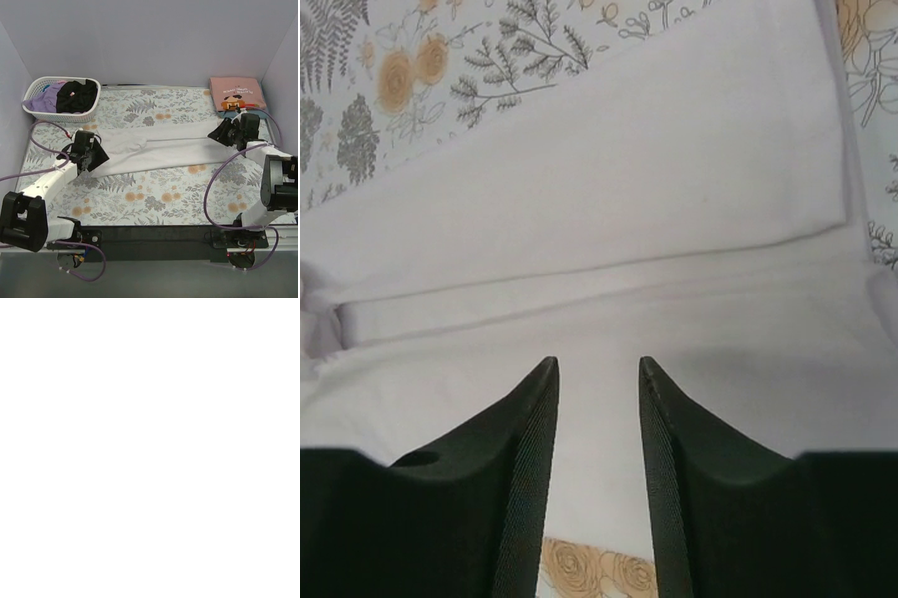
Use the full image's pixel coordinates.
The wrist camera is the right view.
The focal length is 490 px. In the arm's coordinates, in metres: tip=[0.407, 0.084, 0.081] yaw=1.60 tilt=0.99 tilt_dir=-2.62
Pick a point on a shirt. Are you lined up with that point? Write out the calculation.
Shirt: pixel (614, 211)
Spot straight below the gripper: (696, 344)
Gap right in the picture ≈ -0.041 m
Gap up in the picture ≈ 0.058 m
Picture right, in the arm's axes = (cos(yaw), sin(yaw)) = (cos(1.60), sin(1.60)) = (-0.029, 1.000)
Picture up, in the arm's axes = (-sin(yaw), cos(yaw)) = (-1.000, -0.029)
Move = gap right * picture right + gap up * picture up = -0.041 * (-0.029, 1.000) + 0.058 * (-1.000, -0.029) = (-0.057, -0.043) m
New position = tip + move = (0.407, 0.084) + (-0.057, -0.043) = (0.350, 0.041) m
Length of the move = sqrt((-0.057)^2 + (-0.043)^2) = 0.071 m
Lined up (within 0.02 m)? 0.071 >= 0.02, so no
